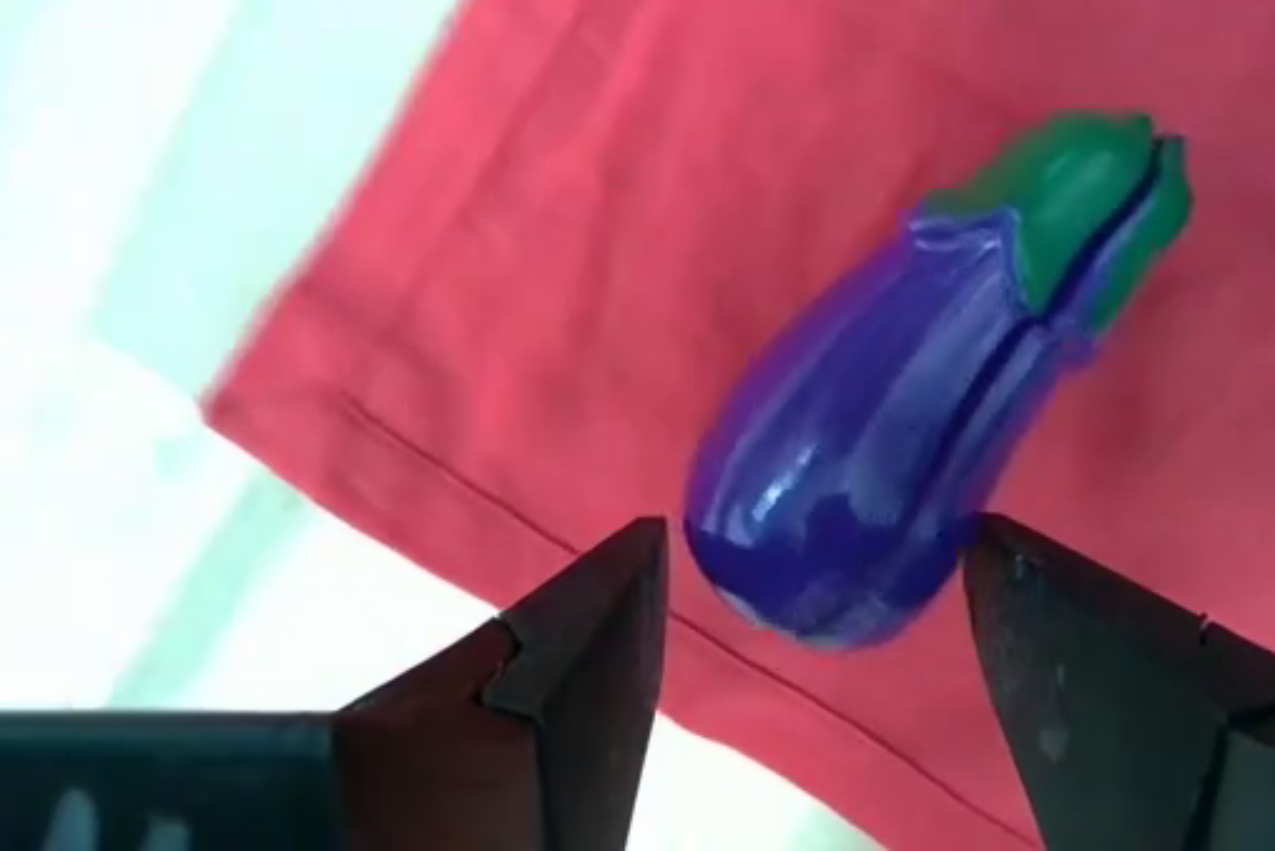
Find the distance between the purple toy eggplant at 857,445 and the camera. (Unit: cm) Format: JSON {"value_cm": 9.2}
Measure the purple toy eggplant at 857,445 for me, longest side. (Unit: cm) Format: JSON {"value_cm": 7.0}
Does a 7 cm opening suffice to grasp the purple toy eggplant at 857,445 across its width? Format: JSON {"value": true}
